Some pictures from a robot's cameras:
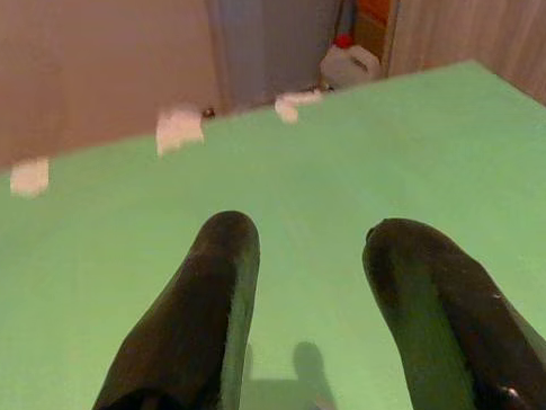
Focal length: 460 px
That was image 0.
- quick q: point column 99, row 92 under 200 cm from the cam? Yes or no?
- yes
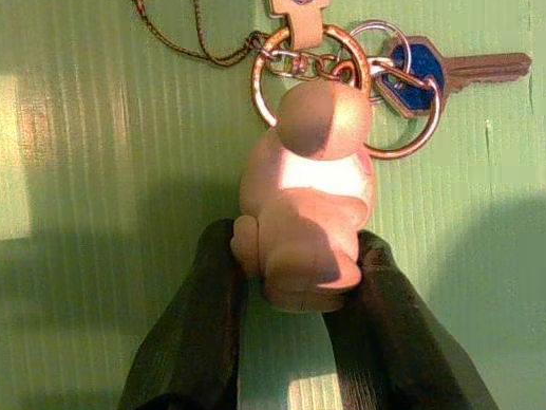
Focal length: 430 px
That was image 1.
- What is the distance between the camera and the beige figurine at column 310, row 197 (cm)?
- 8.4 cm
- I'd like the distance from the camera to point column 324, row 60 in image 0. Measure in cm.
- 97.4 cm
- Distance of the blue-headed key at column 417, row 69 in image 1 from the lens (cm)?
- 11.1 cm
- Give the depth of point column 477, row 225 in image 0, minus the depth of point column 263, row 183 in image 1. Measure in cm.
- 26.1 cm
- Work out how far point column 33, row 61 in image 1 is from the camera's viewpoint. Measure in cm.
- 9.0 cm
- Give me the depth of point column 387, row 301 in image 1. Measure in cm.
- 7.3 cm
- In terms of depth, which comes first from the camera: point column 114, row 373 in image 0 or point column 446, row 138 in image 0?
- point column 114, row 373 in image 0
